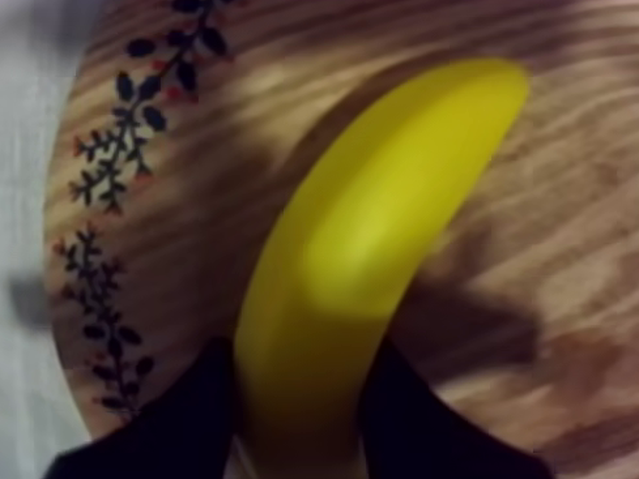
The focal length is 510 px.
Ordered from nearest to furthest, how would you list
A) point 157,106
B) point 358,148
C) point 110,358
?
point 358,148 < point 157,106 < point 110,358

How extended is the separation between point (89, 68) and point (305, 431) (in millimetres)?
102

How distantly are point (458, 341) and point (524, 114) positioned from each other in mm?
65

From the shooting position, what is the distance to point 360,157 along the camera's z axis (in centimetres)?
9.5

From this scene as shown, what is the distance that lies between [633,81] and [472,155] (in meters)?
0.063

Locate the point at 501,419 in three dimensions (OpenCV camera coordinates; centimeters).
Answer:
(5.7, 5.7, 14.5)

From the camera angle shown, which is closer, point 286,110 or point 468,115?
point 468,115

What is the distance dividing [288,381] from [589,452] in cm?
12.1

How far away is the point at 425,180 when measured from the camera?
9.3 cm

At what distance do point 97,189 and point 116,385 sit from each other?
0.196ft

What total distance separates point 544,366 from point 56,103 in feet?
0.525

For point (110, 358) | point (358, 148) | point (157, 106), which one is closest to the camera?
point (358, 148)

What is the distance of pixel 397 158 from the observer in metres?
0.093

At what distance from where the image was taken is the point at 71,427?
155 mm

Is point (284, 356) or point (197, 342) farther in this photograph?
point (197, 342)

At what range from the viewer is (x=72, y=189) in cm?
12.4

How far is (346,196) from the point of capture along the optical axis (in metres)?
0.093

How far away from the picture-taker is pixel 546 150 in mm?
121

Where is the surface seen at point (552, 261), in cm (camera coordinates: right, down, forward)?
(6.4, 0.6, 13.0)

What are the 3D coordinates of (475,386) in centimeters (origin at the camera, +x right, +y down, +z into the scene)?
(4.6, 4.4, 14.2)

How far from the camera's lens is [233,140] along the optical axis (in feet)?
0.398

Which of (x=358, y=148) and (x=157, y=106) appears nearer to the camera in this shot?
(x=358, y=148)

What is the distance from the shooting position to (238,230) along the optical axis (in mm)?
128
